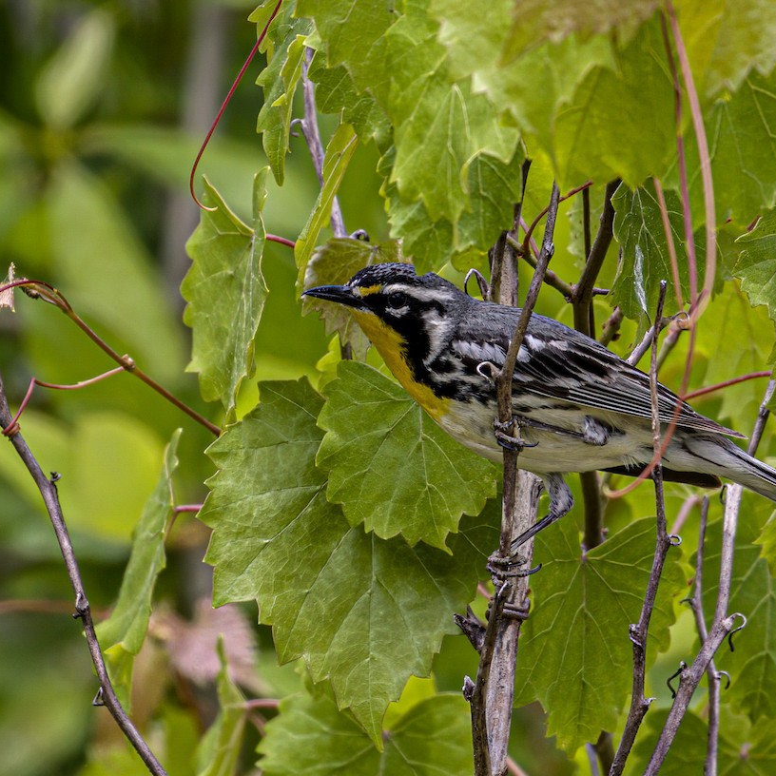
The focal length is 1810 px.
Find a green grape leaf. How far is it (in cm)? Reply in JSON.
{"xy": [330, 563], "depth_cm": 36.2}
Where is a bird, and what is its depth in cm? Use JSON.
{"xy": [551, 396], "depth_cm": 39.5}
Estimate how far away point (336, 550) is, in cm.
36.2
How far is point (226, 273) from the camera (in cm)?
38.6
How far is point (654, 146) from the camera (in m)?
0.290
